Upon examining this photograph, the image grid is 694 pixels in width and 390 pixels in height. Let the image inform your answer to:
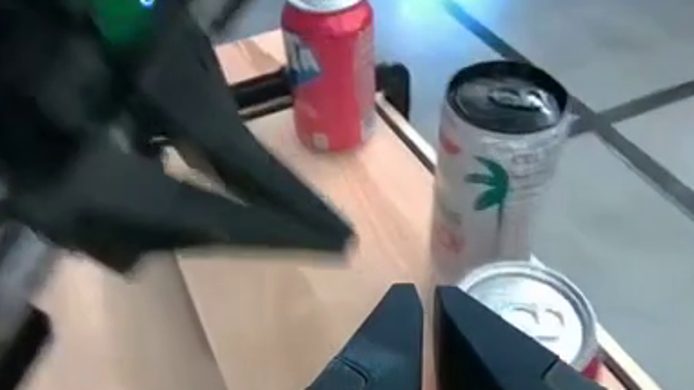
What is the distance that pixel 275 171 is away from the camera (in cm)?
17.7

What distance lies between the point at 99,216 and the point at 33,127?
0.101ft

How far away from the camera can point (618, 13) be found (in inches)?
92.25

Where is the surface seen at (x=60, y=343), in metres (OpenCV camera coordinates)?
(-0.197, 0.103, 0.414)

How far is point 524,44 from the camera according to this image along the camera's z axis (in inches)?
87.26

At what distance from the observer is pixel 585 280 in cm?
142.1

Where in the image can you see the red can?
(520, 320)

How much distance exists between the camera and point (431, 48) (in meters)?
2.237

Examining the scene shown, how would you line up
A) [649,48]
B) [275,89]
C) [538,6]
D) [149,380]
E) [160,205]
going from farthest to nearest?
[538,6], [649,48], [275,89], [149,380], [160,205]

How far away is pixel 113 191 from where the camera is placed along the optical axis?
163mm

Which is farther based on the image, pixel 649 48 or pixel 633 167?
pixel 649 48

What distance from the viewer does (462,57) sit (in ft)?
7.154

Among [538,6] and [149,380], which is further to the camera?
[538,6]

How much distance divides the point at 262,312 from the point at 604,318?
1.188 m

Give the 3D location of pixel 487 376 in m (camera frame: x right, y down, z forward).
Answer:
(0.017, 0.022, 0.070)

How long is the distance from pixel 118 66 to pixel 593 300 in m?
1.396

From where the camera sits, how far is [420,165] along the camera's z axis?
457 millimetres

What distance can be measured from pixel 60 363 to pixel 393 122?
330 mm
